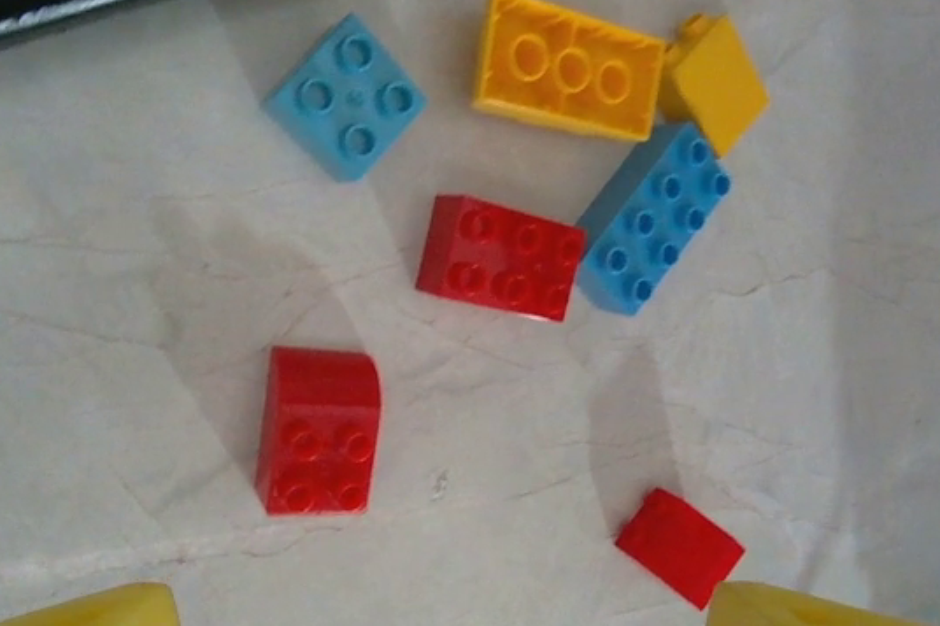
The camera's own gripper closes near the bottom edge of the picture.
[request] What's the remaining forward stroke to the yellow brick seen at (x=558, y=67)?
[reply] 0.164 m.
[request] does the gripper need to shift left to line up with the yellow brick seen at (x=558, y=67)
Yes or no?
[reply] No.
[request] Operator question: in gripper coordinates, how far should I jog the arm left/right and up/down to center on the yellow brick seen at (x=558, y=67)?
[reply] 0.038 m to the right, 0.060 m up.
